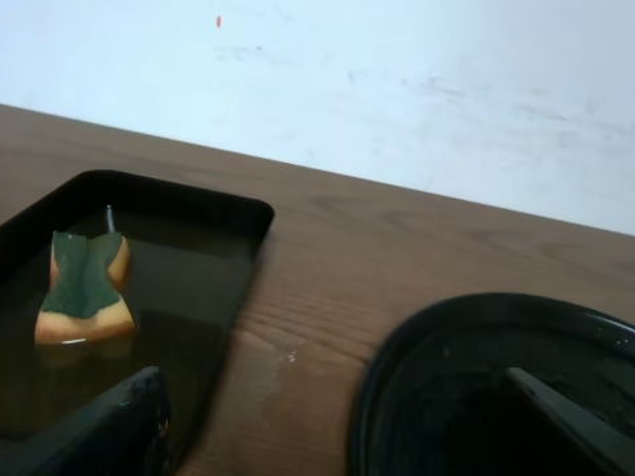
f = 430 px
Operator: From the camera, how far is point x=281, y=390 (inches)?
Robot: approximately 11 inches
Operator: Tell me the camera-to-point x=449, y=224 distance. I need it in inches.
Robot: approximately 21 inches
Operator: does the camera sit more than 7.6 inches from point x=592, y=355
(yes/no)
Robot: yes
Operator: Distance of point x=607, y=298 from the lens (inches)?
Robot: approximately 18 inches
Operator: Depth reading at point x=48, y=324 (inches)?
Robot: approximately 11 inches
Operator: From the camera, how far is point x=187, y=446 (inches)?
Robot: approximately 10 inches
